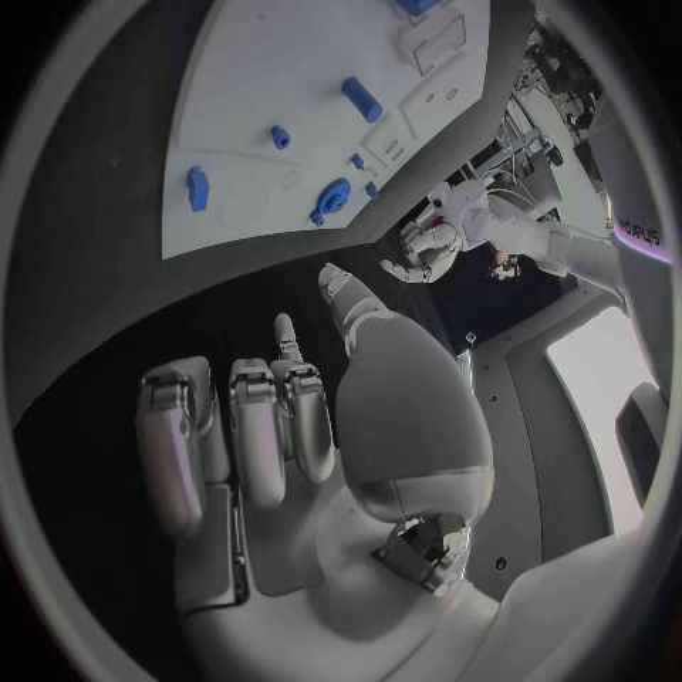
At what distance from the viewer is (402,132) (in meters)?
0.210

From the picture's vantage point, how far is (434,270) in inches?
13.19

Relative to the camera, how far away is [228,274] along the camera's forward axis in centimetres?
27.5

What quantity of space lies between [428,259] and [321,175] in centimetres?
23.6

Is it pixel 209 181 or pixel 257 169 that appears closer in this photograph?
pixel 209 181

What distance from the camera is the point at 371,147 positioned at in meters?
0.208

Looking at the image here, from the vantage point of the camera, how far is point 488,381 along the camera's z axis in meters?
1.877

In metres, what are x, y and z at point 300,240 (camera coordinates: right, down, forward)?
(-0.072, -0.165, 0.366)

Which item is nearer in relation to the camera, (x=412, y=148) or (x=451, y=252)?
(x=412, y=148)

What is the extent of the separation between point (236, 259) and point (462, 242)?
1.367 feet

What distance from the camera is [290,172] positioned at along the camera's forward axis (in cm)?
18.3

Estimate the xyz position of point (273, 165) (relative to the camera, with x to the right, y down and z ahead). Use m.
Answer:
(-0.064, -0.145, 0.159)

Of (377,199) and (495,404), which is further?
(495,404)

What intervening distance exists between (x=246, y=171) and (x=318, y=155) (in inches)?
3.30

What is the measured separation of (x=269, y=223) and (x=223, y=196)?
0.313 ft

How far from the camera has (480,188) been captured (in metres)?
0.257

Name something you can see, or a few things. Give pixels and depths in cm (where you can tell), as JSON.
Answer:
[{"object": "gear", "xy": [336, 196], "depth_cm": 26.3}, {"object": "board", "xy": [320, 117]}]

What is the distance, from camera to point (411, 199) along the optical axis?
556 mm
